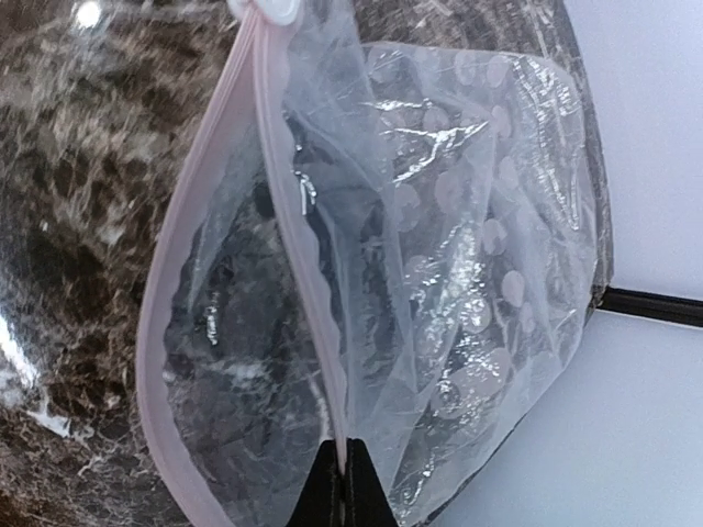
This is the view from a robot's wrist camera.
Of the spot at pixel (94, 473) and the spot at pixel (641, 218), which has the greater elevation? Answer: the spot at pixel (641, 218)
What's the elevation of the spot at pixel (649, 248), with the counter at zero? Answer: 2.0 inches
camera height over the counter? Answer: 6.0 inches
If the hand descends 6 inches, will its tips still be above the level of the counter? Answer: nope
